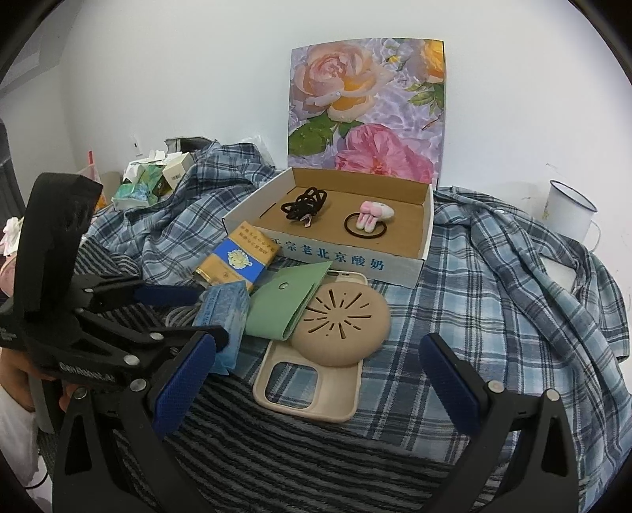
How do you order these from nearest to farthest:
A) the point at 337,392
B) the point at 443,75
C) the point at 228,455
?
the point at 228,455 → the point at 337,392 → the point at 443,75

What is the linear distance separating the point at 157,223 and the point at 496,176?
62.8 centimetres

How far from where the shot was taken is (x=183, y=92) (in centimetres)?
51.9

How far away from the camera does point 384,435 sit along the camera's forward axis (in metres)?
0.125

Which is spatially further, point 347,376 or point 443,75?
point 443,75

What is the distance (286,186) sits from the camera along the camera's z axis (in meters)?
0.397

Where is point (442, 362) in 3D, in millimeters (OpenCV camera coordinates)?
(51, 40, 82)

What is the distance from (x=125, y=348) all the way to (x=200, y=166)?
0.420 metres

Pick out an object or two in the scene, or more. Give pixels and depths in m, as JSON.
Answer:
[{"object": "white wall", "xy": [178, 79], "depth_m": 0.494}]

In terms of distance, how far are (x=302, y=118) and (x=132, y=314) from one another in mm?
432

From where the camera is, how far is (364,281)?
0.234 m

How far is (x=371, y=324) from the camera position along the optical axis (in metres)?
0.167

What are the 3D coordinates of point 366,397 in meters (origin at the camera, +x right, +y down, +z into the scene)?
(0.036, 0.095, 0.151)

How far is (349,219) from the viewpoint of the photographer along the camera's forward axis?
1.080 ft

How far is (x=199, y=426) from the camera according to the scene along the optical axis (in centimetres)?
12.3

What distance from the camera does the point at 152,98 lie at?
57.3cm

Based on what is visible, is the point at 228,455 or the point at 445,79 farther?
the point at 445,79

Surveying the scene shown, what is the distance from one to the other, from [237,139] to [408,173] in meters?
0.446
